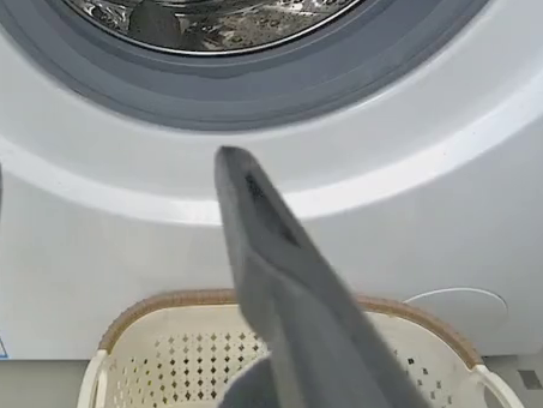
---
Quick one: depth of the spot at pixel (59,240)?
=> 462 mm
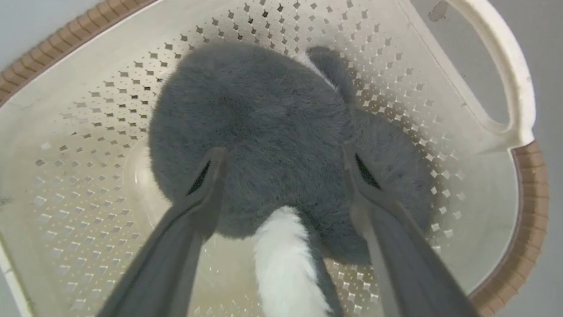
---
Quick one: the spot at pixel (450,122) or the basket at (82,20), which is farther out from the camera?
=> The spot at pixel (450,122)
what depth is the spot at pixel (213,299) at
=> 263 mm
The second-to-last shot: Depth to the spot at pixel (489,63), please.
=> 426 mm
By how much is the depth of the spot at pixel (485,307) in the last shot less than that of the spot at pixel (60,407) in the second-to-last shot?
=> 451 mm
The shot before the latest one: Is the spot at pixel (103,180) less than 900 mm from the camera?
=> Yes
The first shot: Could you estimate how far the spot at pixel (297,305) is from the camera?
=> 80 mm
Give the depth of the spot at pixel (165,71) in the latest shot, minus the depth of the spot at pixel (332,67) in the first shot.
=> -193 mm
